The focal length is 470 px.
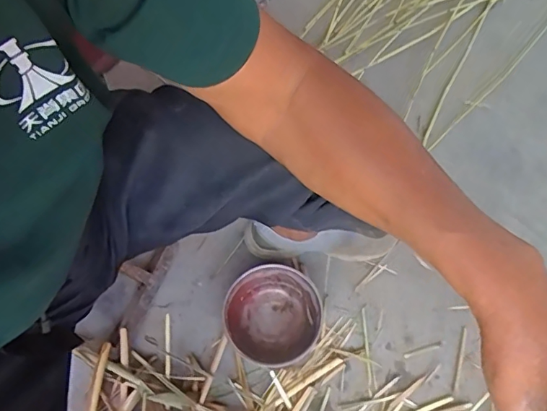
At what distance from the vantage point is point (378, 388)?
774mm

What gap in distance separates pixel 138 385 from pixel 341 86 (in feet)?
2.022

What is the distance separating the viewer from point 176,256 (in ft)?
2.836

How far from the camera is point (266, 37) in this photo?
0.339m

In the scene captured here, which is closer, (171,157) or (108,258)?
(171,157)

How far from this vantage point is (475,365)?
0.781 meters

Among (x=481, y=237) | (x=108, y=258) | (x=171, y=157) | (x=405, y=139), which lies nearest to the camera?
(x=481, y=237)

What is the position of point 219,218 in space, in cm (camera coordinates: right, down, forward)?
(-6.3, 1.5, 54.3)

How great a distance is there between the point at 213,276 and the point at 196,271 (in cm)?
3.3

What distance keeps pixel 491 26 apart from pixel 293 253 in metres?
0.746

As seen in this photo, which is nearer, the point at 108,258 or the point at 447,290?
the point at 108,258

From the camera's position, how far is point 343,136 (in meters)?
0.336

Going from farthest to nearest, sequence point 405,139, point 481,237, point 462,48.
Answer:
point 462,48, point 405,139, point 481,237

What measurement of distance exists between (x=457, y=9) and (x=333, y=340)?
0.789 meters

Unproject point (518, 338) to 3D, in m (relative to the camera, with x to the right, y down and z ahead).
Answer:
(0.145, 0.079, 0.275)

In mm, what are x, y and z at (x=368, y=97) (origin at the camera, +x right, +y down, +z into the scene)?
(70, -79, 346)

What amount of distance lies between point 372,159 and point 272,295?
54.4 centimetres

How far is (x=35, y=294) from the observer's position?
385 mm

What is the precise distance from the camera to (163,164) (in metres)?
0.467

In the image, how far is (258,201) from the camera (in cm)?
48.8

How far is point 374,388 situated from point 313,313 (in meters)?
0.158

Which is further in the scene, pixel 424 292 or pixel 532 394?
pixel 424 292

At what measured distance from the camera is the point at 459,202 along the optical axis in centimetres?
31.2
